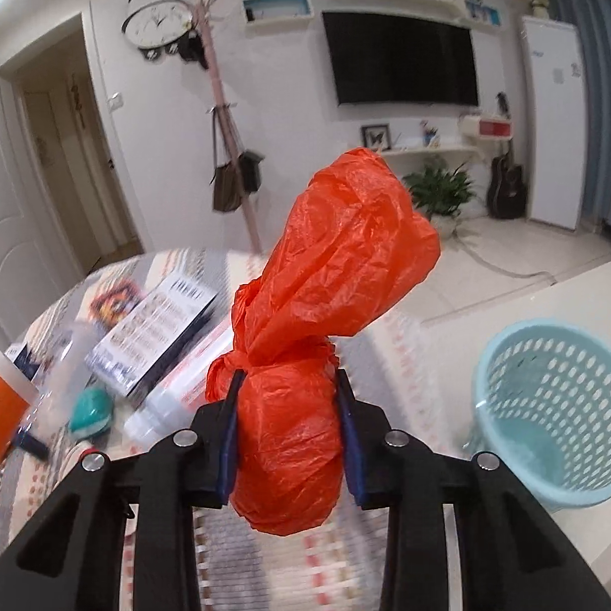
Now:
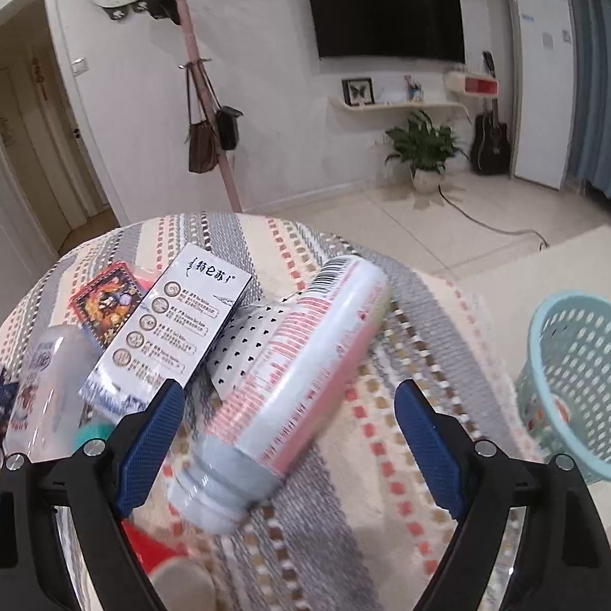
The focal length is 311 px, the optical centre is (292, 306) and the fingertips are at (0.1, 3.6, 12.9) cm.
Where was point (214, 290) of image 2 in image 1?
[187, 302]
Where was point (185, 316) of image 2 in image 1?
[164, 318]
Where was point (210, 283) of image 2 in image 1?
[186, 297]
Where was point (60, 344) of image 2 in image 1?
[78, 333]
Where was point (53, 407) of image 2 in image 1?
[66, 373]
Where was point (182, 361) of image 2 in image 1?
[156, 348]
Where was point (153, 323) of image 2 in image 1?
[142, 321]
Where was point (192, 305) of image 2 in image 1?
[170, 311]
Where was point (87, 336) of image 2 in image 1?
[98, 328]
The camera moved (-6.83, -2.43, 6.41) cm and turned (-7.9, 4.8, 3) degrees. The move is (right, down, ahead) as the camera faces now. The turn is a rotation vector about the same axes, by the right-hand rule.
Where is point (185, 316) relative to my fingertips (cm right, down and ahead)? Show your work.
In image 1: (164, 318)
Lens distortion: too large to triangulate
Depth ≈ 18.2 cm
Right of the camera ≈ -6.5 cm
Down from the camera ≈ 0.6 cm
From the fingertips = (right, down, depth) - fingertips = (-6.5, 0.6, 18.2) - (0.1, 3.6, 12.9) = (-6.6, -3.0, 5.3) cm
Between the fingers? no
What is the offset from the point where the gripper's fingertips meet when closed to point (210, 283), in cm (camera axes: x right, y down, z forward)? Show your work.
In image 1: (186, 297)
Lens distortion: too large to triangulate
Depth ≈ 19.7 cm
Right of the camera = (x - centre x) · depth / focal length = (210 - 292) · 19.7 / 311 = -5.2 cm
Down from the camera = (y - centre y) · depth / focal length = (283 - 306) · 19.7 / 311 = -1.5 cm
From the fingertips = (right, down, depth) - fingertips = (-5.2, -1.5, 19.7) - (0.1, 3.6, 12.9) = (-5.3, -5.1, 6.8) cm
Between the fingers? no
